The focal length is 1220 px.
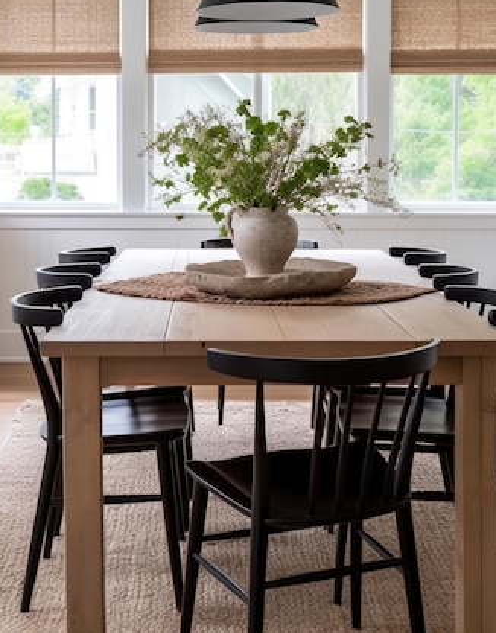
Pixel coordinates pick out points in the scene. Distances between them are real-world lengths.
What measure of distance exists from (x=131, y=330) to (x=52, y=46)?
4.29 meters

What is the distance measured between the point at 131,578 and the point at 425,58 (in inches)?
169

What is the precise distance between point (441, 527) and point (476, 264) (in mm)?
3280

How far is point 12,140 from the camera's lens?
23.5 feet

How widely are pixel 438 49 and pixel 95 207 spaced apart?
2.21m

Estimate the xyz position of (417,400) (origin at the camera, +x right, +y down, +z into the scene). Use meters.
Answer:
(0.39, 0.19, 2.81)

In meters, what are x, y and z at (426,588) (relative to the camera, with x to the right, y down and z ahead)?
(0.51, 0.78, 3.57)

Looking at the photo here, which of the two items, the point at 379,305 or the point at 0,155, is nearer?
the point at 379,305

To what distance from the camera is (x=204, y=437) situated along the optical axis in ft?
17.7

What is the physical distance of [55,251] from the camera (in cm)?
715

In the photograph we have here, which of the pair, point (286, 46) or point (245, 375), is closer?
point (245, 375)

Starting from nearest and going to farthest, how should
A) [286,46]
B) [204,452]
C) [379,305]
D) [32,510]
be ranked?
1. [379,305]
2. [32,510]
3. [204,452]
4. [286,46]

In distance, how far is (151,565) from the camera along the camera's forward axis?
3.74 m

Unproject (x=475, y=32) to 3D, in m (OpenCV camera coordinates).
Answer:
(1.31, -1.64, 7.00)

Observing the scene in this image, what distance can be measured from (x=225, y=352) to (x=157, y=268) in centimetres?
198

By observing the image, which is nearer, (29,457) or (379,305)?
(379,305)

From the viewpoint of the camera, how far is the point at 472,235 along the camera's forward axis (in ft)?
23.4

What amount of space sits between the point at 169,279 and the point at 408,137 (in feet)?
10.9

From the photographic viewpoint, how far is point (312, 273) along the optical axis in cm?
377

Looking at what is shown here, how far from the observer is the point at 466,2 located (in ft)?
22.9

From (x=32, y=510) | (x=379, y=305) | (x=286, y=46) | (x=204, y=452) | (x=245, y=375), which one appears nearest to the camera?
(x=245, y=375)

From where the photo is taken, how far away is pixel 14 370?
22.9ft

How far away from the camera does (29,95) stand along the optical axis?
713cm
